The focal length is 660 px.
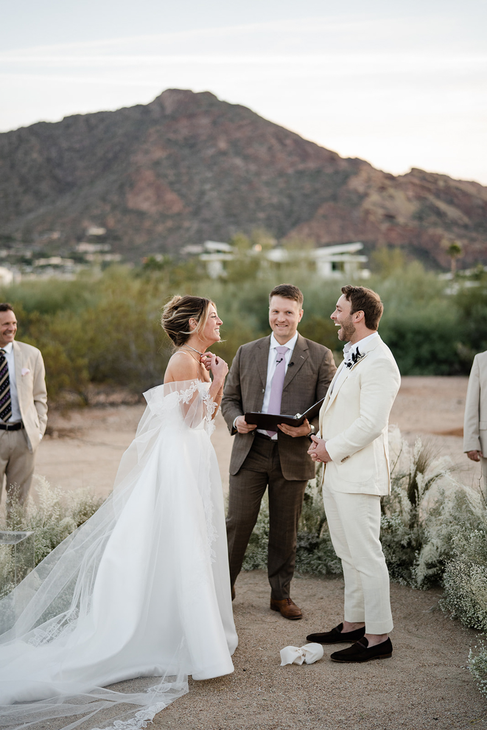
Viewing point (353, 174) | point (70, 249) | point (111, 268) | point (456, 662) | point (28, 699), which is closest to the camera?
point (28, 699)

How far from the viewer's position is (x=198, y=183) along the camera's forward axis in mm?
76500

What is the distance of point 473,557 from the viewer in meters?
4.51

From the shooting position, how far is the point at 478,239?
69.5 m

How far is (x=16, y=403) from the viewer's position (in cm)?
600

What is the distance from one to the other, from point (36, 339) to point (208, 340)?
13.1 m

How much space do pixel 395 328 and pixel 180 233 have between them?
47.1 meters

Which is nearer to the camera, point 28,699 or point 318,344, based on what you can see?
point 28,699

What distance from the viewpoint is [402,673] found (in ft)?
12.5

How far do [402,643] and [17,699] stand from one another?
7.78 ft

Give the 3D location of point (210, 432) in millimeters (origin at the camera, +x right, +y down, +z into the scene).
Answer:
(-206, 421, 4094)

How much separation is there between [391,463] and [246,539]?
5.33ft

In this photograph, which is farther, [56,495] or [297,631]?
[56,495]

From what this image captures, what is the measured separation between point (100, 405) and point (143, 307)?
3.12 m

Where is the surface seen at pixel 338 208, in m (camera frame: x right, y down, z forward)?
(10.07, -16.62, 70.19)

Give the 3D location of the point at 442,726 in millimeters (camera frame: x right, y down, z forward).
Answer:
(986, 1790, 3262)

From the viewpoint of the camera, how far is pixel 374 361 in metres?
3.84

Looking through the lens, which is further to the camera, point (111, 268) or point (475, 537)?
point (111, 268)

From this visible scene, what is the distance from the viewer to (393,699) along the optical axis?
3.51m

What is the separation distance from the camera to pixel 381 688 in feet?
11.9

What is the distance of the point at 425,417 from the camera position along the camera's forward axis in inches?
594

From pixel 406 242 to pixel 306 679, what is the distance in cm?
6703

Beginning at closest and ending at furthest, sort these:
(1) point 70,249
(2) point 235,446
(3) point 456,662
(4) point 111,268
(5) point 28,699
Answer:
(5) point 28,699
(3) point 456,662
(2) point 235,446
(4) point 111,268
(1) point 70,249
